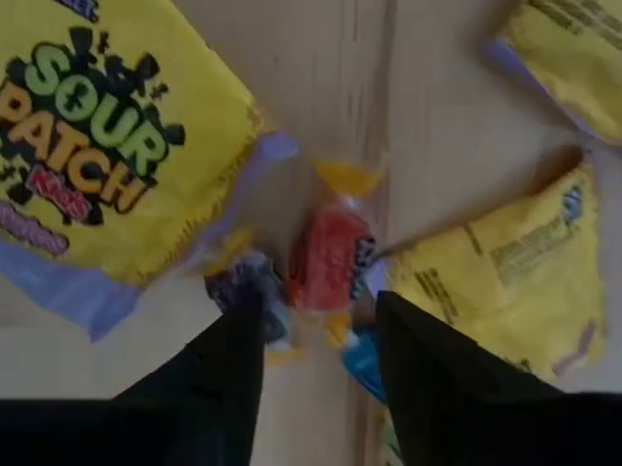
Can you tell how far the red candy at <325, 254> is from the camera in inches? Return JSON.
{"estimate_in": 4.4}
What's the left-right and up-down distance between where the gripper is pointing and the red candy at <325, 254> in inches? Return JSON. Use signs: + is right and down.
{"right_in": 0.2, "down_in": -0.5}
